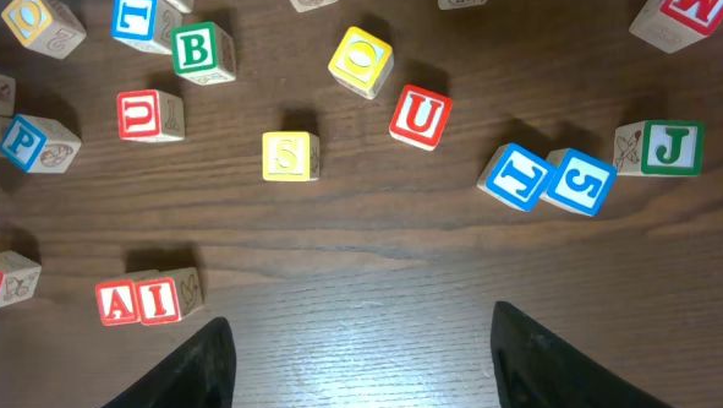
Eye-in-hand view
how far the spot at pixel column 387, row 249 from the spot at pixel column 220, row 7
In cm, please. Just the number.

20.6

Looking at this photo, what's the depth of the spot at pixel column 21, row 156? In cm, please. Just the number.

26.5

How much distance separates the camera from the spot at pixel column 230, row 281? In cm, please. Just the number.

28.6

How far apart, point to point, are the spot at pixel column 15, row 121 and the spot at pixel column 173, row 218? In cm, please. Just the number.

12.3

Distance from the spot at pixel column 21, row 156 to the spot at pixel column 411, row 265? In cm, please. Just the number.

27.9

Say whether the spot at pixel column 387, row 249 is located less than 40 centimetres from the camera that shot this.

Yes

What's the z-distance of the spot at pixel column 220, row 7 from the camera? In cm, please. Just the number.

27.5

How far is the spot at pixel column 173, row 218 from me, looking through this camera? In cm, please. Just the number.

28.8

